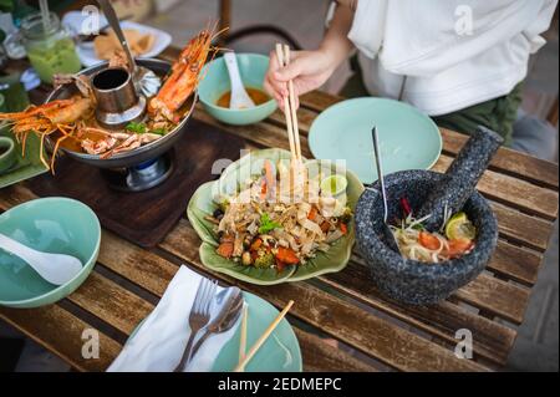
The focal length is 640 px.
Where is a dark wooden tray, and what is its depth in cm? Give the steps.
Pixel: (153, 202)
Edge pixels: (34, 192), (238, 157)
Span in pixels = sqrt((238 - 34)^2 + (192 - 157)^2) = 207 px
Real span ≈ 31.2 cm
Distance from the camera = focal length * real span / span in pixels = 640 * 31.2 / 207 = 96.5 cm
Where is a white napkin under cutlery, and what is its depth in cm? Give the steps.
Pixel: (171, 334)
Edge pixels: (136, 371), (218, 288)
Span in pixels = sqrt((218 - 136)^2 + (371 - 288)^2) = 117 px
Real span ≈ 14.1 cm
Distance from the camera = focal length * real span / span in pixels = 640 * 14.1 / 117 = 77.1 cm
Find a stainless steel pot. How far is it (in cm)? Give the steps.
Pixel: (141, 151)
Edge pixels: (45, 102), (186, 125)
Span in pixels = sqrt((186 - 45)^2 + (125 - 102)^2) = 143 px
Real span ≈ 19.6 cm
Distance from the camera = focal length * real span / span in pixels = 640 * 19.6 / 143 = 87.7 cm
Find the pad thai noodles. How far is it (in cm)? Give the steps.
Pixel: (281, 218)
Edge pixels: (219, 234), (345, 199)
Span in pixels = sqrt((345 - 219)^2 + (234 - 199)^2) = 131 px
Real span ≈ 17.8 cm
Distance from the camera = focal length * real span / span in pixels = 640 * 17.8 / 131 = 87.0 cm
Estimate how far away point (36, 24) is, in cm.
116.7
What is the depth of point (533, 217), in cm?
92.2
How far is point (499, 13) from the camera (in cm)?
100.6
